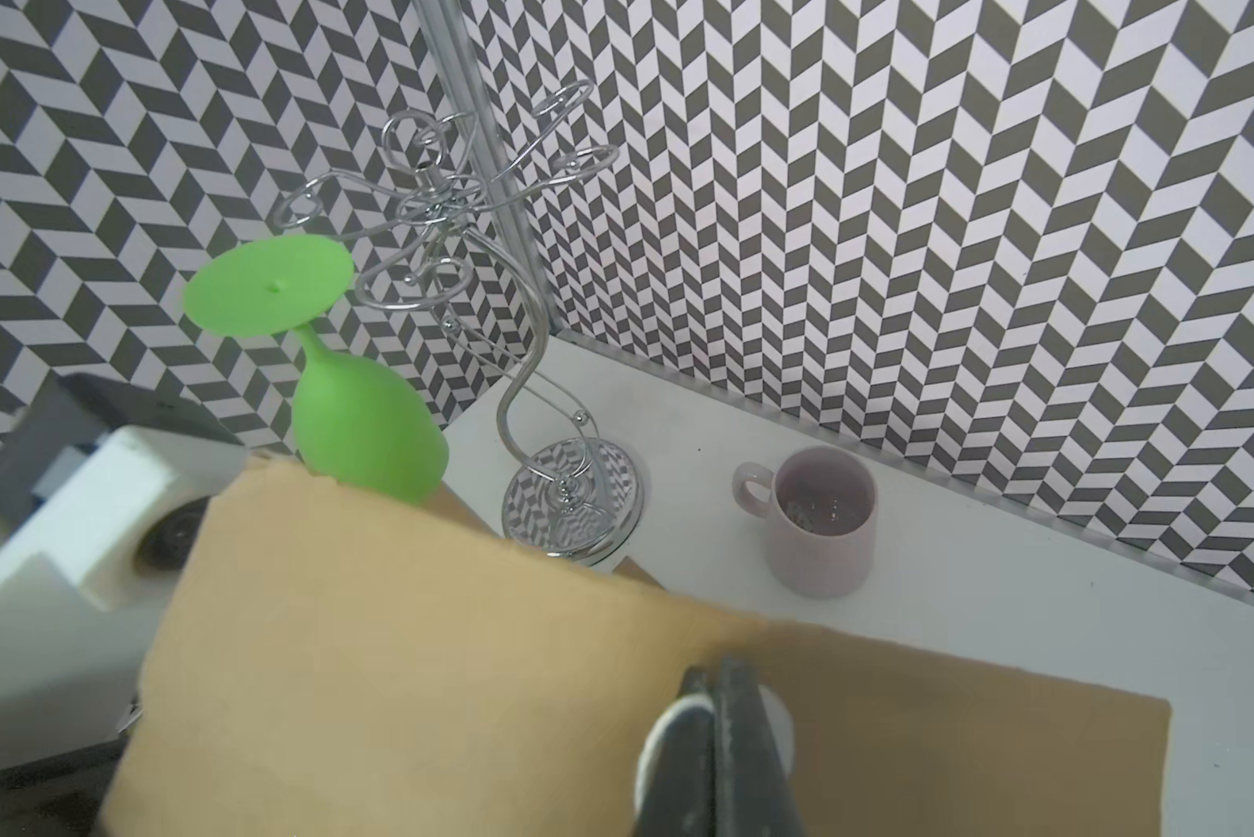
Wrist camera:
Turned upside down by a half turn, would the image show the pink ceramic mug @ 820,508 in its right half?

no

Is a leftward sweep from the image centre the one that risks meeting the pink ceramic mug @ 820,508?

no

